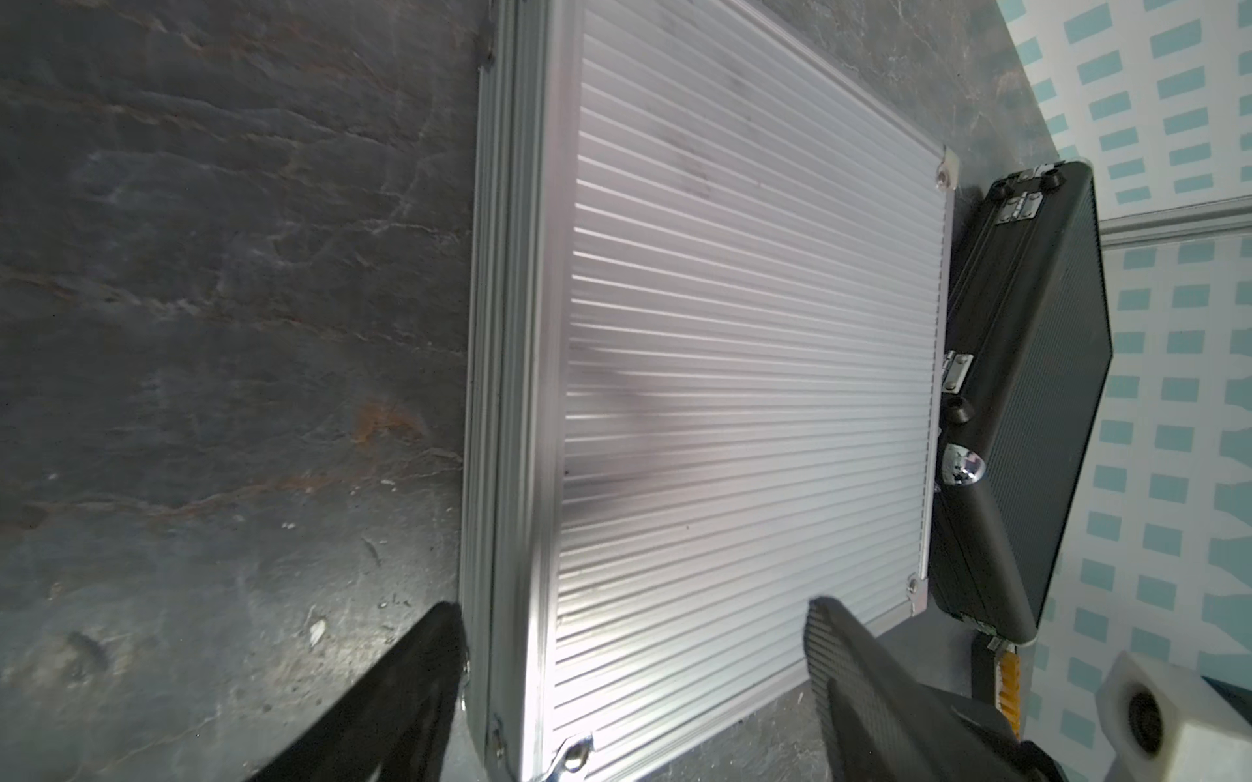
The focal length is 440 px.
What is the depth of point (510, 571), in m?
0.098
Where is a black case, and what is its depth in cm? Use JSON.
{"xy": [1029, 406], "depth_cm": 27.4}
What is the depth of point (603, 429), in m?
0.104
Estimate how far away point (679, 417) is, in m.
0.117
